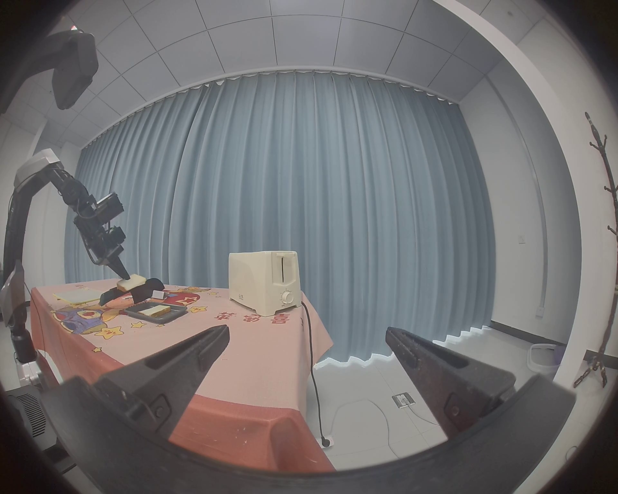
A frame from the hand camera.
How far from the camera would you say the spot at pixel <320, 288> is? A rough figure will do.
roughly 121 cm
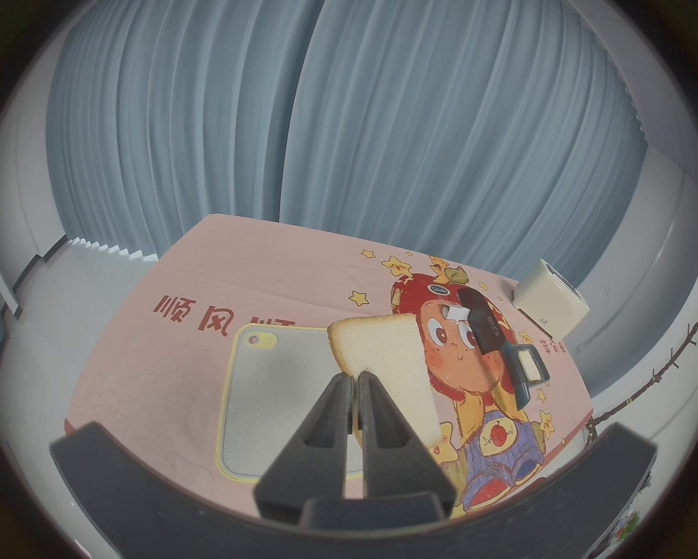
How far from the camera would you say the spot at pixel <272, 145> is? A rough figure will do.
roughly 72 cm
